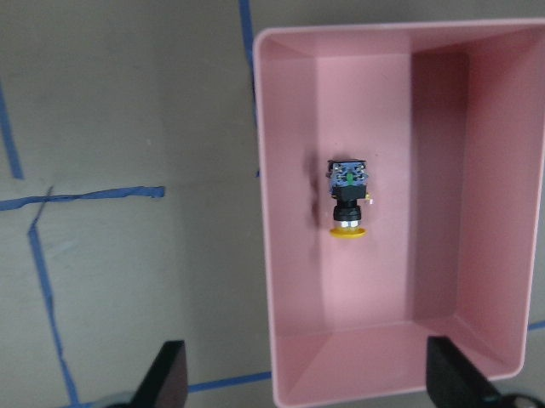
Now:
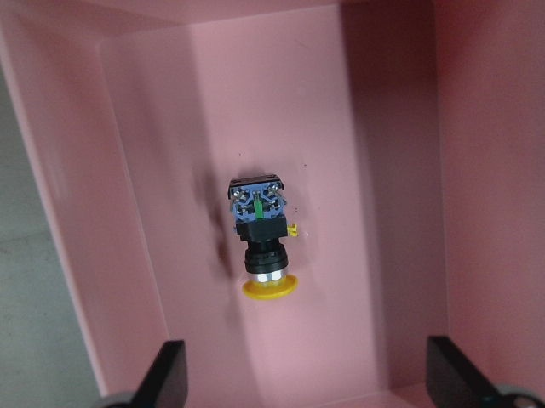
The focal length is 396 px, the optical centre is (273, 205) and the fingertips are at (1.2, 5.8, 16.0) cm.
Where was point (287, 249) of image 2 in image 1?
[361, 208]
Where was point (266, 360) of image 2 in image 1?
[332, 289]
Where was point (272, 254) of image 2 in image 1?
[354, 209]
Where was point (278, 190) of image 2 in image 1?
[363, 168]
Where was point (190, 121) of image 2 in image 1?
[308, 120]
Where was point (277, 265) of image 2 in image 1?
[355, 217]
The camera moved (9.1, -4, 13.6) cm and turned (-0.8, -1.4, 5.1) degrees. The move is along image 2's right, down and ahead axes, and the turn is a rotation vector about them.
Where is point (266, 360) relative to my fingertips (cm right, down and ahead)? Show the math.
Match in image 1: (332, 289)
Lens distortion: small
Without the rotation = (332, 289) rotated by (0.8, 1.4, -5.1) degrees = (349, 278)
Parallax in x = 349 - 266 = 83 px
Pixels from centre = 349 - 273 = 76 px
Depth = (focal length × move right - pixels from centre × move ahead) / parallax = (396 × 9.1 - 76 × 13.6) / 83 = (3603.6 - 1033.6) / 83 = 2570 / 83 = 31.0 cm
Right of the camera = (x - centre x) × depth / focal length = (266 - 273) × 31.0 / 396 = -0.5 cm
Down from the camera = (y - centre y) × depth / focal length = (360 - 205) × 31.0 / 396 = 12.1 cm
Offset = (right, down, depth) - fingertips = (-0.5, 12.1, 31.0) - (1.2, 5.8, 16.0) = (-1.7, 6.3, 15.0) cm
Between the fingers? no
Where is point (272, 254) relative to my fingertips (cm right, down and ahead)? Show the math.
Match in image 1: (354, 209)
Lens distortion: small
Without the rotation = (354, 209) rotated by (0.8, 1.4, -5.1) degrees = (364, 196)
Parallax in x = 364 - 272 = 92 px
Pixels from centre = 364 - 273 = 91 px
Depth = (focal length × move right - pixels from centre × move ahead) / parallax = (396 × 9.1 - 91 × 13.6) / 92 = (3603.6 - 1237.6) / 92 = 2366 / 92 = 25.7 cm
Right of the camera = (x - centre x) × depth / focal length = (272 - 273) × 25.7 / 396 = -0.1 cm
Down from the camera = (y - centre y) × depth / focal length = (254 - 205) × 25.7 / 396 = 3.2 cm
Offset = (right, down, depth) - fingertips = (-0.1, 3.2, 25.7) - (1.2, 5.8, 16.0) = (-1.3, -2.6, 9.7) cm
Between the fingers? no
